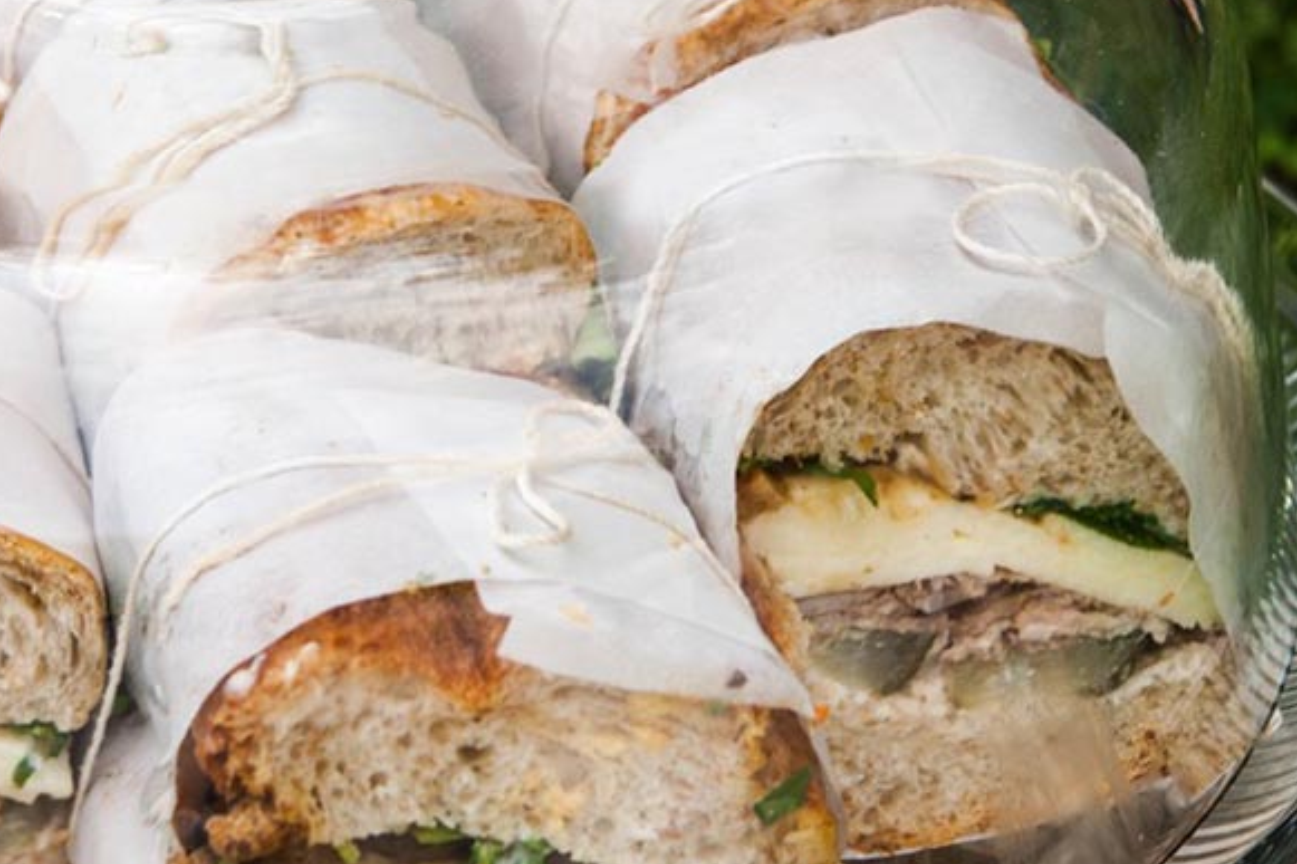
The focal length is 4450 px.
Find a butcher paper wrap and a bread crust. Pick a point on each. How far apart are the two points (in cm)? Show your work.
Butcher paper wrap: at (367, 521), depth ~ 59.7 cm
Bread crust: at (472, 740), depth ~ 60.0 cm
Gap in the image plane ~ 3.3 cm
Depth gap = 60.0 - 59.7 = 0.3 cm
Total distance = sqrt(gap in the image plane**2 + depth gap**2) = sqrt(3.3**2 + 0.3**2) = 3.3 cm
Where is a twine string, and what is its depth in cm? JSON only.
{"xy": [387, 485], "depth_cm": 59.8}
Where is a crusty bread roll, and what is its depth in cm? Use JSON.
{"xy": [943, 414], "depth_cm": 62.7}
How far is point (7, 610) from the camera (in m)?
0.605
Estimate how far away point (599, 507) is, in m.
0.604
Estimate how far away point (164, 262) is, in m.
0.611
